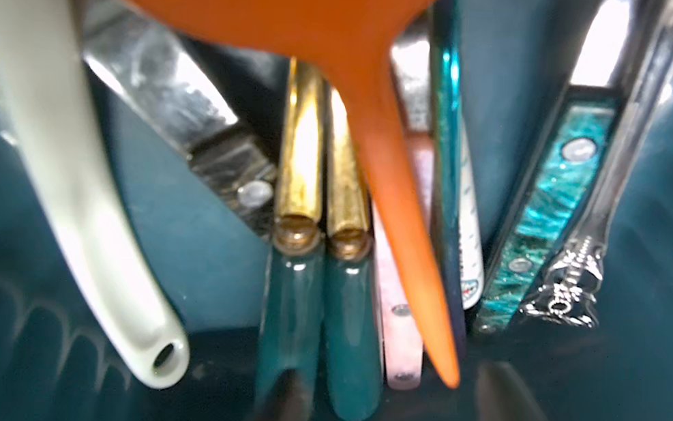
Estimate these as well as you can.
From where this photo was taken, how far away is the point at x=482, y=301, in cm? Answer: ~14.5 cm
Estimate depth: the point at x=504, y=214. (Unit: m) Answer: ~0.120 m
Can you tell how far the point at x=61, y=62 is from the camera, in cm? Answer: ~7.3 cm
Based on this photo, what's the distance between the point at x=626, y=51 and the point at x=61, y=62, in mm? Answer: ~91 mm
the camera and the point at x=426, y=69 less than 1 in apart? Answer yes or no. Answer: no
